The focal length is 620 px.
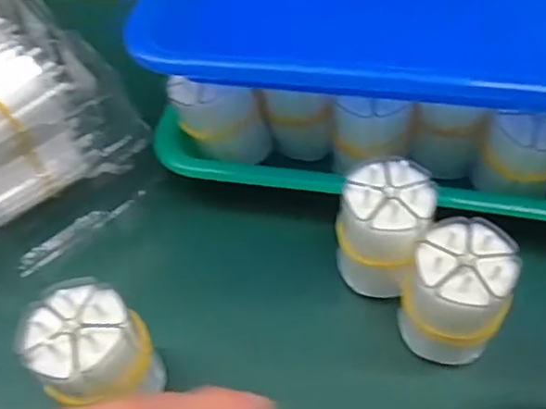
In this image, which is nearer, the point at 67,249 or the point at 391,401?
the point at 391,401

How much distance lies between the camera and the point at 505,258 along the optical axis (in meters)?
0.227

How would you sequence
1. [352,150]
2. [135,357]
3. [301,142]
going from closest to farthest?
[135,357]
[352,150]
[301,142]

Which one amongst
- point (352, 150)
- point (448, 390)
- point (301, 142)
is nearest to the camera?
point (448, 390)

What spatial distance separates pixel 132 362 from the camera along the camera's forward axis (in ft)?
0.757

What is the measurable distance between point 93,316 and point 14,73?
0.137 metres

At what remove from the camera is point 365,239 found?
9.75 inches

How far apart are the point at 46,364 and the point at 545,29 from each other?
30.2cm

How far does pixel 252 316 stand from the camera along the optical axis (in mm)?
308

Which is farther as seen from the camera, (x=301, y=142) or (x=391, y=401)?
(x=301, y=142)

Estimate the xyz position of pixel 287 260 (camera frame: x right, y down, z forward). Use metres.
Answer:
(0.008, 0.029, 0.320)

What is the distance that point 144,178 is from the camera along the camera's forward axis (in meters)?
0.349

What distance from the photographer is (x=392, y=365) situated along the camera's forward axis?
27.8 cm

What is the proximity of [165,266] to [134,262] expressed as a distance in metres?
0.016

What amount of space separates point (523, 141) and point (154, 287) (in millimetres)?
191

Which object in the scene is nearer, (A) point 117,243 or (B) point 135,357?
(B) point 135,357

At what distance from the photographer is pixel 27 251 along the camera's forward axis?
314 mm

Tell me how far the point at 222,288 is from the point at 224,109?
9.1cm

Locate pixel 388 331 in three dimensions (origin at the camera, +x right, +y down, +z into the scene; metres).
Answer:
(0.054, 0.059, 0.284)

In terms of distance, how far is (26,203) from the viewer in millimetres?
311

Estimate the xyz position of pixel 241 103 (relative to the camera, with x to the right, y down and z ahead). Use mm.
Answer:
(-15, -49, 298)

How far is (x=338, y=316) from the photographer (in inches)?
11.60
